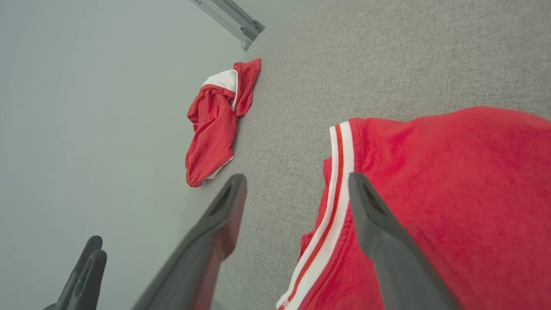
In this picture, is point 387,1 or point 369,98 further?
point 387,1

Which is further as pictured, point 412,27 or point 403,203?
point 412,27

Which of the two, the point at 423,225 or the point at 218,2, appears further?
the point at 218,2

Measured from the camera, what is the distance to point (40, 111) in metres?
0.639

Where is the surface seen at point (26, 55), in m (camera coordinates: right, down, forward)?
(-0.600, -0.241, 0.623)

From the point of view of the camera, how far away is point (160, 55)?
80.4 centimetres

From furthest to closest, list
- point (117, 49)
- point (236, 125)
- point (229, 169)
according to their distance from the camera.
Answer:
point (117, 49) > point (236, 125) > point (229, 169)

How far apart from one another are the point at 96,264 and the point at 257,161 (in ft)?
0.624

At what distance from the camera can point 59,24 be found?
25.96 inches

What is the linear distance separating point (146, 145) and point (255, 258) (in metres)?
0.633

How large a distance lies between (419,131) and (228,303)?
285 mm

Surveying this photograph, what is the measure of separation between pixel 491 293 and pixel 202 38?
3.154 feet

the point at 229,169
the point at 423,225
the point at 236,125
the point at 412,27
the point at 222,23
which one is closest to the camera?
the point at 423,225

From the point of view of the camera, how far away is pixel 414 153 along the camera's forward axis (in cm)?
14.6

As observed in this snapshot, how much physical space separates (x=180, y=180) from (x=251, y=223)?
0.602 metres

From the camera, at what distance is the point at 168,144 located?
2.679ft

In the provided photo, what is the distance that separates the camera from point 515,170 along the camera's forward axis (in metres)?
0.103

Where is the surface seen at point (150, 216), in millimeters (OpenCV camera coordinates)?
(-374, 185, 787)

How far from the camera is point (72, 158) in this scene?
2.217ft

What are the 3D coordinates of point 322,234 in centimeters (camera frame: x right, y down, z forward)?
(3.3, 5.6, 17.8)

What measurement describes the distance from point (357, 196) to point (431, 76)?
0.146 m

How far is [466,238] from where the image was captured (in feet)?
0.362

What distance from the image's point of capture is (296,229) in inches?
9.44
